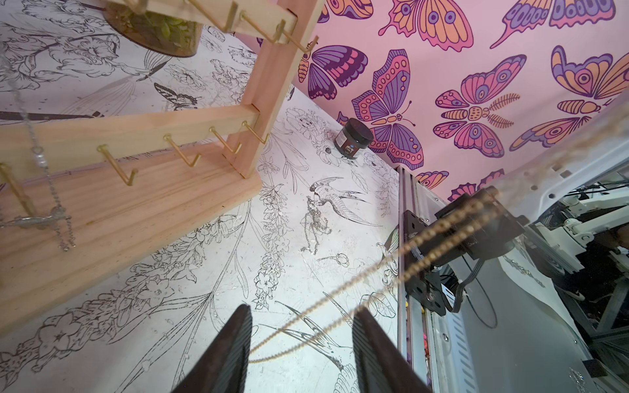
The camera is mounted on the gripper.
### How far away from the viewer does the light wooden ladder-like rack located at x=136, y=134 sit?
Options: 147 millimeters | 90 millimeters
147 millimeters

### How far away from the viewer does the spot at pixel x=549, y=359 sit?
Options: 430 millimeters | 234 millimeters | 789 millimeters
430 millimeters

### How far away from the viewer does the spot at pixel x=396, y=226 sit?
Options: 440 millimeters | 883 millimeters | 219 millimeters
440 millimeters

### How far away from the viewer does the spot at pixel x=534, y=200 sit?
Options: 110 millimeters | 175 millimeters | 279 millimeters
279 millimeters

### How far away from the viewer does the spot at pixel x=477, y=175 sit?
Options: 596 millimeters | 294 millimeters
596 millimeters

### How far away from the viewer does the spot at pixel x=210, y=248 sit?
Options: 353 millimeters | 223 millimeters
223 millimeters

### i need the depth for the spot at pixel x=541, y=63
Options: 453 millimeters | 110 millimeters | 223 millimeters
453 millimeters

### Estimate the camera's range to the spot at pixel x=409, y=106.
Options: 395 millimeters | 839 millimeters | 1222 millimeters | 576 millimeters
576 millimeters

